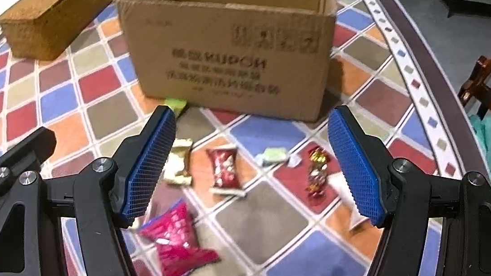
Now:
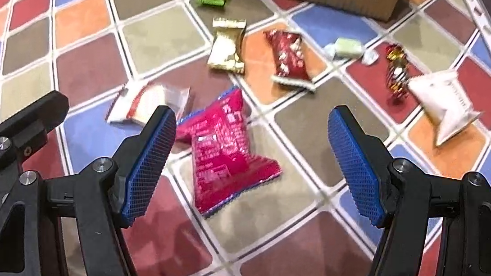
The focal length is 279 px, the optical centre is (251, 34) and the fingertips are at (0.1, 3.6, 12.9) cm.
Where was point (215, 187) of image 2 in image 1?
[174, 268]
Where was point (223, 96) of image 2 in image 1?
[173, 208]
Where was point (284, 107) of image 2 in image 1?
[223, 209]
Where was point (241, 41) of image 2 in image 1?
[188, 157]
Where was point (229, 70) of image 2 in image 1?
[179, 183]
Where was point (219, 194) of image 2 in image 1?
[177, 272]
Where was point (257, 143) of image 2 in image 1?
[203, 237]
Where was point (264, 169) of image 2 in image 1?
[207, 256]
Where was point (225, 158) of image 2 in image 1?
[177, 250]
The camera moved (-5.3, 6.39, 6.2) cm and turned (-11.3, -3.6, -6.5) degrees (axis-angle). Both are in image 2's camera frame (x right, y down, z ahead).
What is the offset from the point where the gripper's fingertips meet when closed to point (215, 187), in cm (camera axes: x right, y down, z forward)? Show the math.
Match in image 1: (174, 268)
Lens distortion: too large to triangulate
Estimated depth ≈ 14.1 cm
Right of the camera ≈ -2.1 cm
Down from the camera ≈ 8.8 cm
Offset = (right, down, depth) − fingertips = (-2.1, 8.8, 14.1) − (0.1, 3.6, 12.9) = (-2.2, 5.2, 1.2) cm
Between the fingers? no
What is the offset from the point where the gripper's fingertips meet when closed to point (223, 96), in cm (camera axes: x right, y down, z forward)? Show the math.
Match in image 1: (173, 208)
Lens distortion: too large to triangulate
Estimated depth ≈ 17.8 cm
Right of the camera ≈ -1.9 cm
Down from the camera ≈ 4.1 cm
Offset = (right, down, depth) − fingertips = (-1.9, 4.1, 17.8) − (0.1, 3.6, 12.9) = (-2.0, 0.5, 4.9) cm
Between the fingers? no
